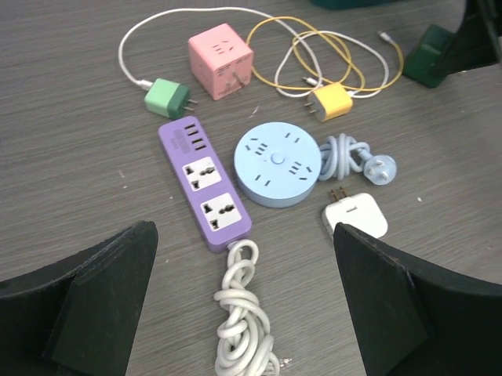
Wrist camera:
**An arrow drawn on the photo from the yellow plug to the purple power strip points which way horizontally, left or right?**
left

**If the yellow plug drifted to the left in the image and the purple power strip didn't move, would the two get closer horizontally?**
yes

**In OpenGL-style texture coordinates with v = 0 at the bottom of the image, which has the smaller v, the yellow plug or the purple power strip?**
the purple power strip

